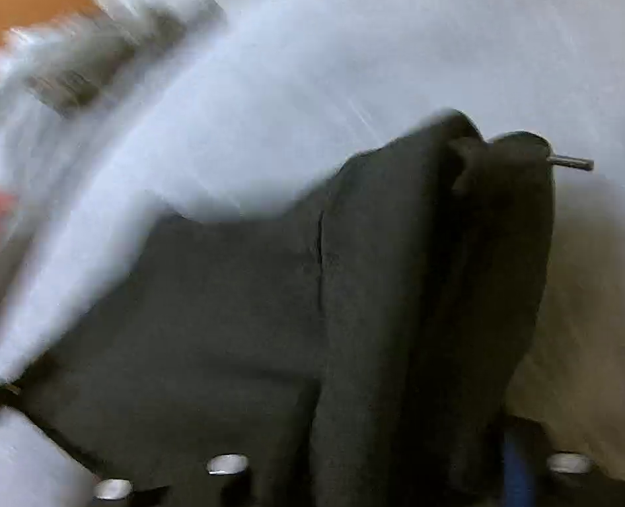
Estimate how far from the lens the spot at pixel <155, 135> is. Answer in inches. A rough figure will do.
28 in
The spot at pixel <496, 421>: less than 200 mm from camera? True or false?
true
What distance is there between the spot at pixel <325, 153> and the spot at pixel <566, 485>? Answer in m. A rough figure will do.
0.31 m
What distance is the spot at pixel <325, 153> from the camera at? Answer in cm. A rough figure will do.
34 cm
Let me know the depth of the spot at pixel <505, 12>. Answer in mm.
385 mm
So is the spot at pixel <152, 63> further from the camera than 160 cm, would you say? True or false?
false
